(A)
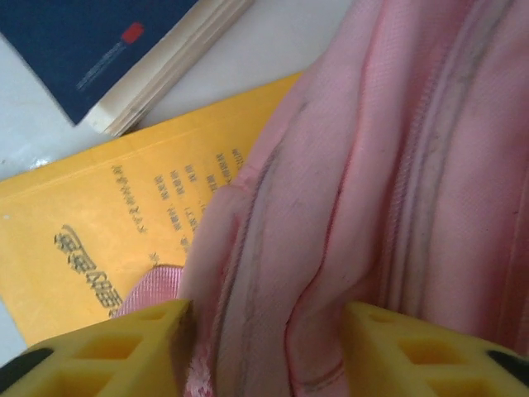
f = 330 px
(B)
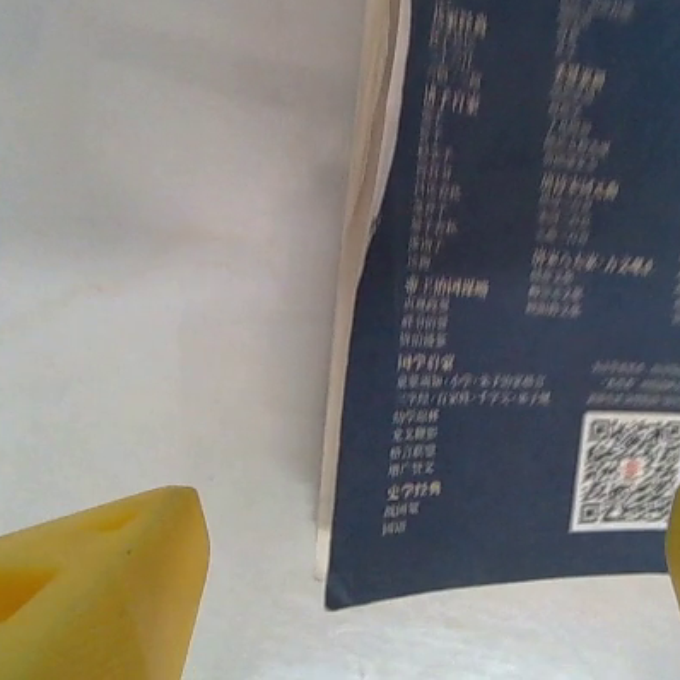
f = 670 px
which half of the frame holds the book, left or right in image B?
Right

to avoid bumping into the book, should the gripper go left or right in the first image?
Right

